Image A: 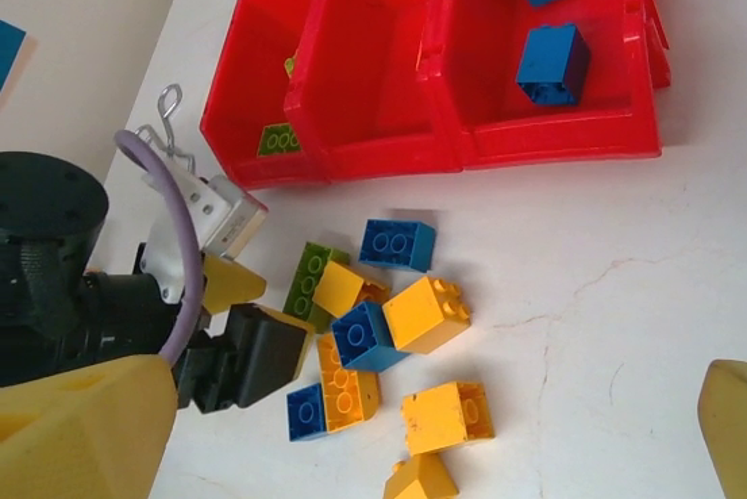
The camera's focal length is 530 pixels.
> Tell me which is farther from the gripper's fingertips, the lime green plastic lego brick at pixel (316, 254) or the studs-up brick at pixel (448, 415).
lime green plastic lego brick
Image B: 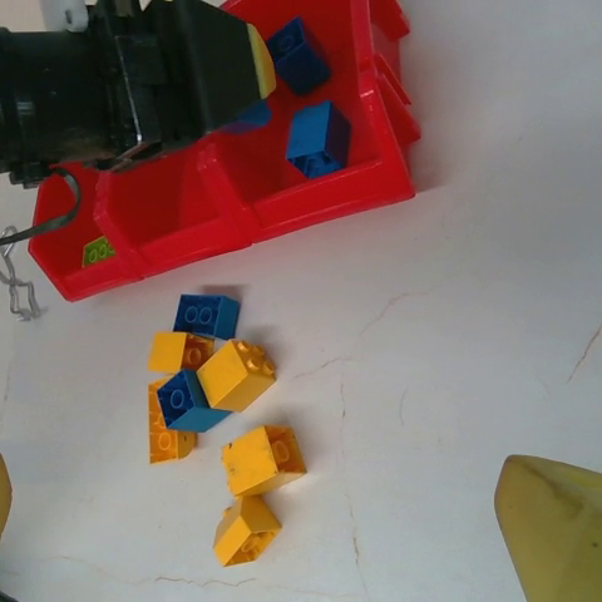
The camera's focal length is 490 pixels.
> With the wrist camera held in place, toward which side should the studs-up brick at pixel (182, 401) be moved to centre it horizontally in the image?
right
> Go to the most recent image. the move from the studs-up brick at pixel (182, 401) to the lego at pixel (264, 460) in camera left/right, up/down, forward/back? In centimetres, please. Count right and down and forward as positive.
(5, 3, -4)
